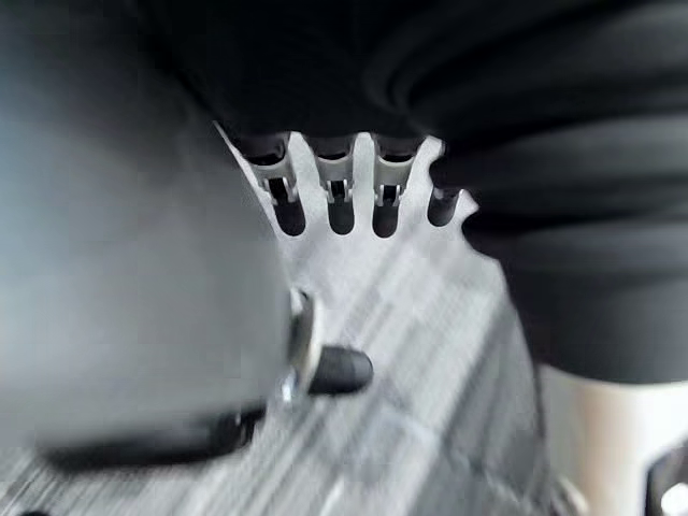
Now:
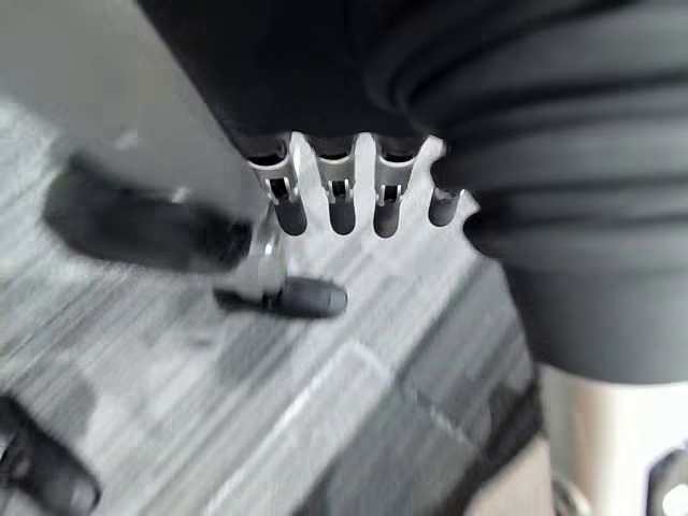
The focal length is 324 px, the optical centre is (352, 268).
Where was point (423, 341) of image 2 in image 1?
[464, 394]
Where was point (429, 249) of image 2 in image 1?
[452, 290]
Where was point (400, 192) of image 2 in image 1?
on the gripper
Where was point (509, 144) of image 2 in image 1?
on the gripper
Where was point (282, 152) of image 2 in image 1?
on the gripper
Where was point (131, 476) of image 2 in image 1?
out of view
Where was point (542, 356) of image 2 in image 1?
on the gripper
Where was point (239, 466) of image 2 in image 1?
out of view
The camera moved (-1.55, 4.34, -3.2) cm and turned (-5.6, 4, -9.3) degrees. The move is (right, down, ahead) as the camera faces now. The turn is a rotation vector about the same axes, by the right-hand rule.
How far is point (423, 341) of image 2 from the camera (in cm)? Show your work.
Match in image 1: (464, 394)
Lens distortion: small
Corrected for the turn = (464, 394) rotated by (5.6, -4, 9.3) degrees = (418, 370)
Parallax in y = 370 − 341 = 29 px
Pixels from centre = 370 − 268 = 102 px
Depth = (focal length × move down − pixels from centre × move ahead) / parallax = (324 × 4.34 − 102 × (-3.2)) / 29 = (1406.16 − (-326.4)) / 29 = 1732.56 / 29 = 59.7 cm
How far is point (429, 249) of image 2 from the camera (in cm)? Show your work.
Match in image 1: (452, 290)
Lens distortion: small
Corrected for the turn = (452, 290) rotated by (5.6, -4, 9.3) degrees = (425, 272)
Parallax in y = 272 − 249 = 23 px
Pixels from centre = 272 − 268 = 4 px
Depth = (focal length × move down − pixels from centre × move ahead) / parallax = (324 × 4.34 − 4 × (-3.2)) / 23 = (1406.16 − (-12.8)) / 23 = 1418.96 / 23 = 61.7 cm
